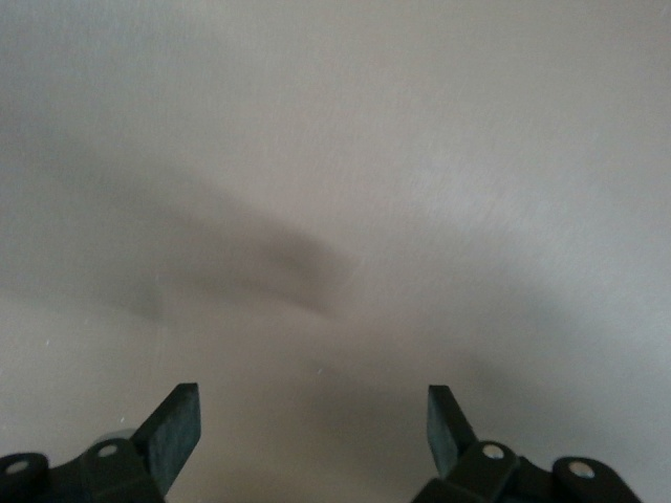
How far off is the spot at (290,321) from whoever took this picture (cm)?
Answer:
Approximately 22.2 cm.
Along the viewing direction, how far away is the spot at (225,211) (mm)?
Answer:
It's about 201 mm away.
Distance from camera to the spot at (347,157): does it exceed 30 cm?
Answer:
No
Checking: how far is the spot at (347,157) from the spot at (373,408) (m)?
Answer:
That's roughly 0.148 m.
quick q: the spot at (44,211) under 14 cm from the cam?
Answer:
No
